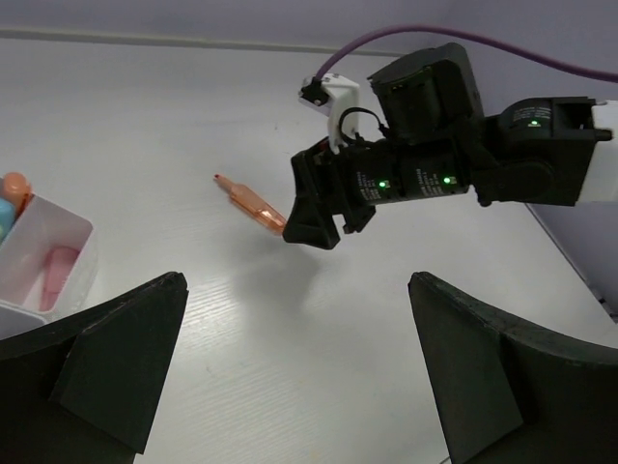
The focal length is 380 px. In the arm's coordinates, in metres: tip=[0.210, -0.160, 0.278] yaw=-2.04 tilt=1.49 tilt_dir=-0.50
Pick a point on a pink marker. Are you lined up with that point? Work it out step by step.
Pink marker: at (61, 258)
Spot straight below the gripper: (206, 405)
Offset right in the image ≈ -0.163 m
Offset up in the image ≈ 0.122 m
Image right, in the arm's axes = (cos(yaw), sin(yaw)) = (cos(-2.04), sin(-2.04)) = (-0.452, -0.892)
Image up, in the arm's axes = (-sin(yaw), cos(yaw)) = (0.892, -0.452)
Move = offset right × image right + offset up × image up = -0.163 × (-0.452, -0.892) + 0.122 × (0.892, -0.452) = (0.182, 0.090) m
Target = tip + move = (0.210, -0.160) + (0.182, 0.090) = (0.392, -0.070) m
Distance to move = √(0.182² + 0.090²) = 0.203 m
Lined up (within 0.02 m)? 0.203 ≥ 0.02, so no
